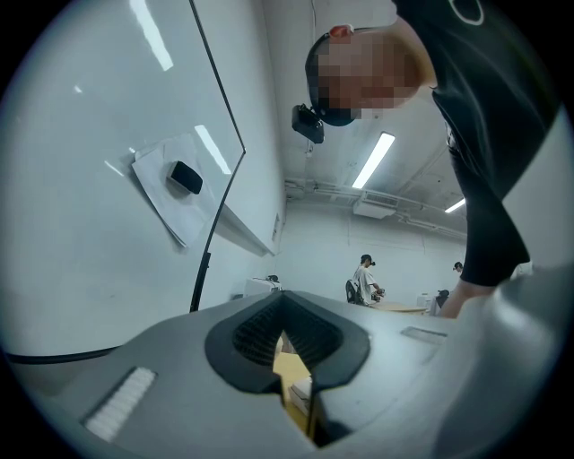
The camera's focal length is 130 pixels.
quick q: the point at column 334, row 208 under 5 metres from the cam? Yes.
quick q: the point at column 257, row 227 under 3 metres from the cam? Yes.
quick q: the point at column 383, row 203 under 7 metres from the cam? Yes.
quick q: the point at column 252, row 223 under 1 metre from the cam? No.
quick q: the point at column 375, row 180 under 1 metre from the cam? No.
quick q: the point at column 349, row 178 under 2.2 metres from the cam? No.
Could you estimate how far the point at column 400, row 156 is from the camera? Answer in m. 2.05
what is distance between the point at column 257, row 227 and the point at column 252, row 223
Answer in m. 0.21
